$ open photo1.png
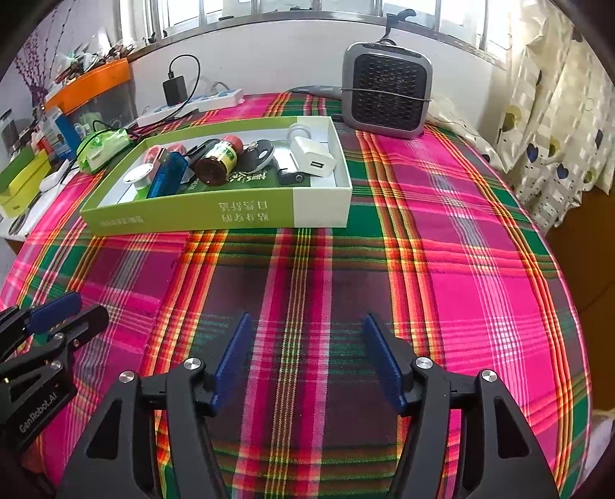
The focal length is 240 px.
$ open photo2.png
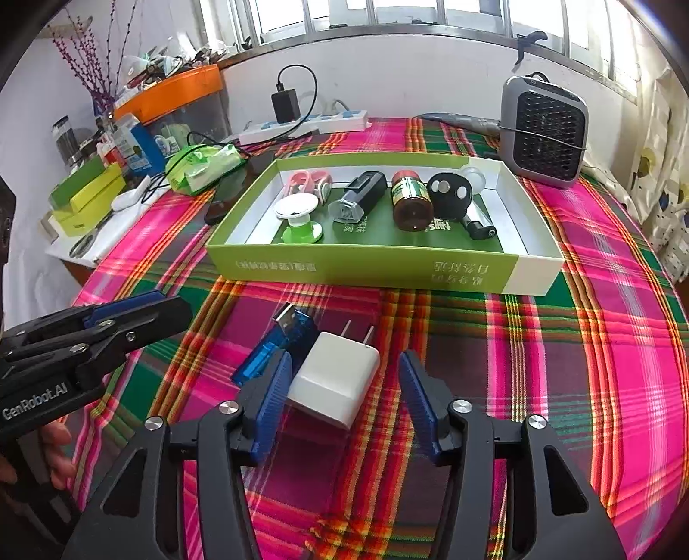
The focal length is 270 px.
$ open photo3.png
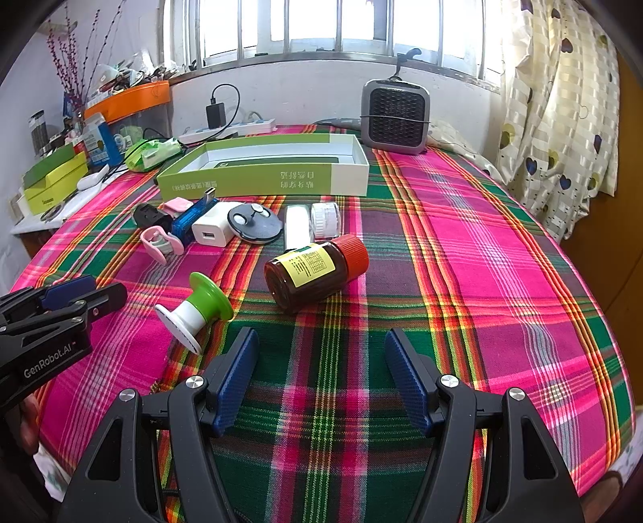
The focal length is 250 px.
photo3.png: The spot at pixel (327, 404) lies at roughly 4.0 in from the camera.
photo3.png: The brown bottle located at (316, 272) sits 5.0 in from the camera.
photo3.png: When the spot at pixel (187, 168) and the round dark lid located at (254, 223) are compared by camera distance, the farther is the spot at pixel (187, 168).
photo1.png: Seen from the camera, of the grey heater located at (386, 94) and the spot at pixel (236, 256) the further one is the grey heater located at (386, 94).
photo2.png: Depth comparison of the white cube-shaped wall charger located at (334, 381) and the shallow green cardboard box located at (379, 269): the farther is the shallow green cardboard box.
